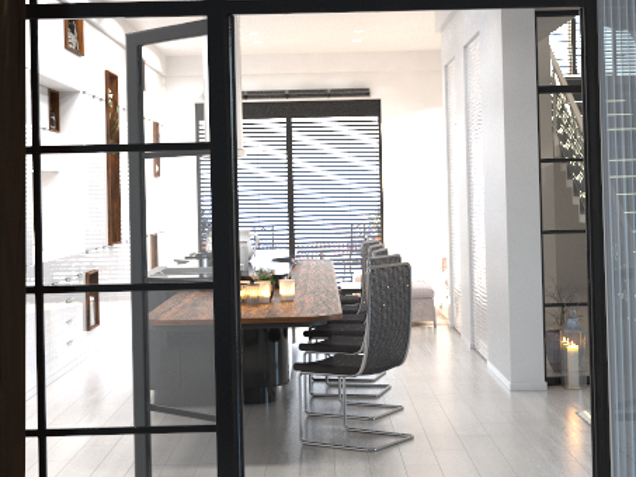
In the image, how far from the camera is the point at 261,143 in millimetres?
17478

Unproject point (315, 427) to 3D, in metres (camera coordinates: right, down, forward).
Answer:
(-0.02, 1.15, 7.66)

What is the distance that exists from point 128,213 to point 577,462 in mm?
3060

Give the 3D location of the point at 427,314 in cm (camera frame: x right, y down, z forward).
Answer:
(114, 79, 1295)

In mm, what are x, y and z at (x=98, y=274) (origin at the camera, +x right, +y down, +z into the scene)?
(-804, 130, 4596)

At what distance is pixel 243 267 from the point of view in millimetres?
8639

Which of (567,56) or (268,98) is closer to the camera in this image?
(567,56)

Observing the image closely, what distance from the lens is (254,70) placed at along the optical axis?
17.0 m

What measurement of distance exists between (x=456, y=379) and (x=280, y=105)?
27.8 feet

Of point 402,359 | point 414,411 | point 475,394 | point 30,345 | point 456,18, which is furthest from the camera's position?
point 456,18

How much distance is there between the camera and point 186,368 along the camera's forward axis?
4.61 meters

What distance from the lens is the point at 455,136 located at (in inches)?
478

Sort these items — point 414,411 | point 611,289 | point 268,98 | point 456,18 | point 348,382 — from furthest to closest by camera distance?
point 268,98 > point 456,18 > point 348,382 > point 414,411 > point 611,289

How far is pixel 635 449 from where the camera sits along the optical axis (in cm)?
436

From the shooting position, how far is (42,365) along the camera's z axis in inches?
181

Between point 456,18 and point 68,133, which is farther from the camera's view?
point 456,18

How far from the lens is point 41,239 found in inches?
181

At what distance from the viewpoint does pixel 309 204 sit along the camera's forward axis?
1751 cm

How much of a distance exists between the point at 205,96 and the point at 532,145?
15.1 ft

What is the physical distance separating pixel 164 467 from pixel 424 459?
7.74ft

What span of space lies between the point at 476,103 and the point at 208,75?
6.16m

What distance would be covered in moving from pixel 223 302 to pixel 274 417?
3.56 m
